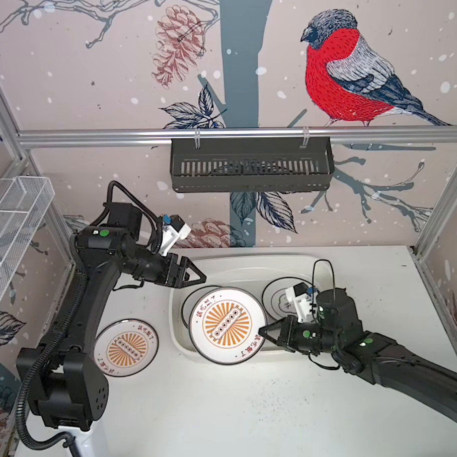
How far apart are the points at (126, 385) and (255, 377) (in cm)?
33.0
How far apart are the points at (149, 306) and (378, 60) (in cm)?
86.2
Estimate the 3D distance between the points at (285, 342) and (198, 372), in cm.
32.6
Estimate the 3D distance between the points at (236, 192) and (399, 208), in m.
0.516
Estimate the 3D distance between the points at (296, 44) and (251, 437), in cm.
90.1
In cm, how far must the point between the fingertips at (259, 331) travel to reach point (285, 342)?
11.2
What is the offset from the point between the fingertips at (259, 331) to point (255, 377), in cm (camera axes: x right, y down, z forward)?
0.0, 13.4, 12.5
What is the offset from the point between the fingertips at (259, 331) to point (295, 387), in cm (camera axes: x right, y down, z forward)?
10.0, 15.6, 10.4
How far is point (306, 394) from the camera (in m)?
0.918
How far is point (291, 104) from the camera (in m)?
0.915
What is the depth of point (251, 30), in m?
0.803
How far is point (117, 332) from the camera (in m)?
1.029
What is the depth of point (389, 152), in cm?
101.9
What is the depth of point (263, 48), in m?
0.827
